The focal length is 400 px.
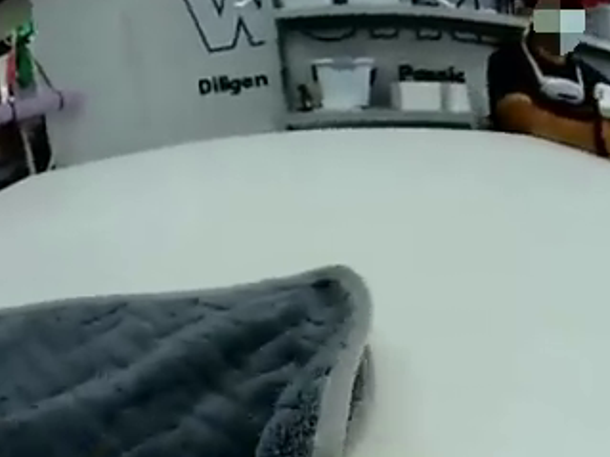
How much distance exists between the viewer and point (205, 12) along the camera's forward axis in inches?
92.22

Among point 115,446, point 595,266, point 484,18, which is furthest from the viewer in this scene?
point 484,18

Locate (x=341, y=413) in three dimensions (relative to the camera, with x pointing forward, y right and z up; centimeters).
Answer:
(10.2, 1.1, -5.1)

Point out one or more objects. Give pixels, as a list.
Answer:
- towel [69,417]

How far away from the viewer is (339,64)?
6.642 ft

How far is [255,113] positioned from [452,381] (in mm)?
2582

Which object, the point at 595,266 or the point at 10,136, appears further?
the point at 10,136

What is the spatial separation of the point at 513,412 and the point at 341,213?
0.259 m

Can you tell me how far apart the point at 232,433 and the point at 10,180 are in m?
2.811

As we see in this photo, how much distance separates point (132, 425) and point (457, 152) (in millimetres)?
668

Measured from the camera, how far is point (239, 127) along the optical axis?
2615mm

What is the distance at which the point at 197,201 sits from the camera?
0.460m

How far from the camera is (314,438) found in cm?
9.2

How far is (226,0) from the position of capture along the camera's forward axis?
2316 millimetres

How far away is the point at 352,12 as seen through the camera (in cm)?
175.9

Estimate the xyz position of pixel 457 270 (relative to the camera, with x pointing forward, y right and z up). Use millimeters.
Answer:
(259, 104, -26)

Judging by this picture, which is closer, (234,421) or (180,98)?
(234,421)

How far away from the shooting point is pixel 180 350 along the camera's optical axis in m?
0.153
